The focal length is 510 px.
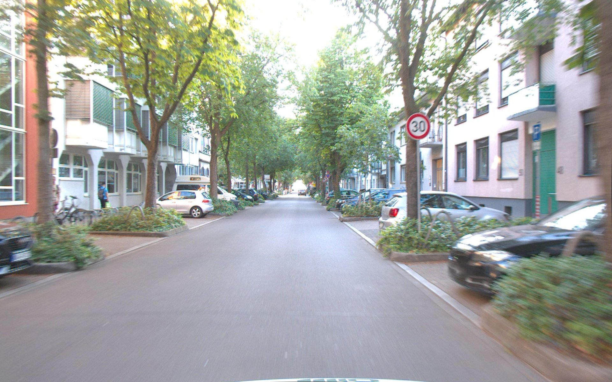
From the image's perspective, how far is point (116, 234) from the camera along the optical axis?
16951 mm

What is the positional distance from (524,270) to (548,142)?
49.0ft

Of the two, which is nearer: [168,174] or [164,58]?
[164,58]

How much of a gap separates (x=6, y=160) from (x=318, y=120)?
22362mm

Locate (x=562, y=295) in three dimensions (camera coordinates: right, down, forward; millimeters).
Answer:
(2203, 902, 4510)

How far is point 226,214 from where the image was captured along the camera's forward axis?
3117 centimetres

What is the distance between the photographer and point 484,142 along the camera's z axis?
2483cm

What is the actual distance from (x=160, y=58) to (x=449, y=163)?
20782 millimetres

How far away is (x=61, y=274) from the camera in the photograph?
380 inches

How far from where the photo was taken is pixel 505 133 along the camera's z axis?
22.3 m

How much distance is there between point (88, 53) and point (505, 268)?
9.29m

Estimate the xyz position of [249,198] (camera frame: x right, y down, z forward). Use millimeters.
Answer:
(-5900, 954, 49435)

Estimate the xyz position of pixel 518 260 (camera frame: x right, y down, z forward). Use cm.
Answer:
(227, 76, 565)

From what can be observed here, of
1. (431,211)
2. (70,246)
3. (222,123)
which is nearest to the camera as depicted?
(70,246)

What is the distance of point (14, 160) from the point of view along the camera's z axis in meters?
20.5

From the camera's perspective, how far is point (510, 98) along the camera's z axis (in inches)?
876

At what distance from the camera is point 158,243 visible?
51.6ft

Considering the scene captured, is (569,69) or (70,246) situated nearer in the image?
(70,246)

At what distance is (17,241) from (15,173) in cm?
1390

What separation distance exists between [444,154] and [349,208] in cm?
859

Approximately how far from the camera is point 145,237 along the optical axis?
55.1 ft

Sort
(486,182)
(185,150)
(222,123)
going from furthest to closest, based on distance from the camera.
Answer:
(185,150) > (222,123) > (486,182)

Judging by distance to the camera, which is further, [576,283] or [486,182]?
[486,182]
